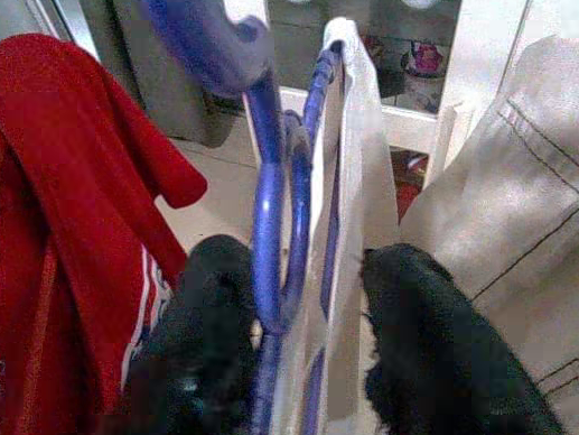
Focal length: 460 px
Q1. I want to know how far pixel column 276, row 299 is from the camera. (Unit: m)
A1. 0.073 m or so.

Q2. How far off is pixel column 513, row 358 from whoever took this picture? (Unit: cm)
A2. That's 6.5 cm.

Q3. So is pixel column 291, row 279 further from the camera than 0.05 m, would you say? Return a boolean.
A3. True

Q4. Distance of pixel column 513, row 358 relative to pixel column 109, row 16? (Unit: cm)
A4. Just about 111.9 cm.

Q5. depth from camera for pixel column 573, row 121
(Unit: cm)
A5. I'd estimate 15.6 cm.

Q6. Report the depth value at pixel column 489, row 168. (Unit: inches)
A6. The camera is 7.4 in from pixel column 489, row 168.

